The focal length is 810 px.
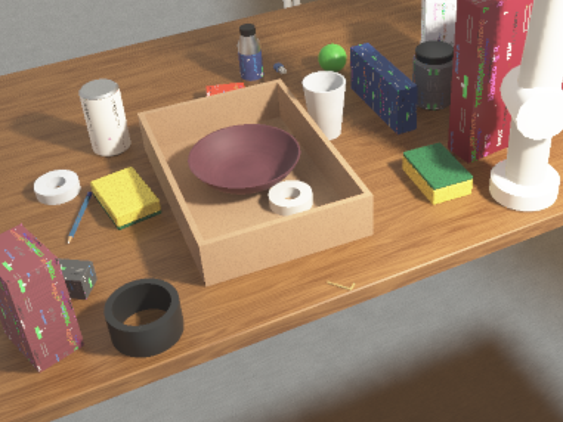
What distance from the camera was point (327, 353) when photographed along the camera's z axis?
1.969m

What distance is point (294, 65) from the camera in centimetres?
163.4

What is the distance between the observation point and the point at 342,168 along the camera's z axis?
122.9 centimetres

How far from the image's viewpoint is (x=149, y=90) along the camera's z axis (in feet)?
5.223

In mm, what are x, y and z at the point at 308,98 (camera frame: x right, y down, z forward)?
(45, -192, 1367)

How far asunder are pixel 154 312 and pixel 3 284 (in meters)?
0.221

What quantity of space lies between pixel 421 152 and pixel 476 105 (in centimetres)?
11.6

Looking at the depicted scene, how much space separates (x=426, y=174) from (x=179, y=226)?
0.391 metres

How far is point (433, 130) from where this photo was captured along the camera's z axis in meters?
1.414

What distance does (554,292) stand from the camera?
206.7 centimetres

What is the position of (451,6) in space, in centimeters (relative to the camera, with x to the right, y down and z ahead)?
(30.6, -36.9, 142.8)

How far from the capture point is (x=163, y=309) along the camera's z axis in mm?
1114

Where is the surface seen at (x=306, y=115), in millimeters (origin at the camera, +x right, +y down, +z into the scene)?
(42, -159, 1340)

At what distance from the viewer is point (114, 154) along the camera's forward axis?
141.2 cm

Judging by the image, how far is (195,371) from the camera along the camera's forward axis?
195.9cm
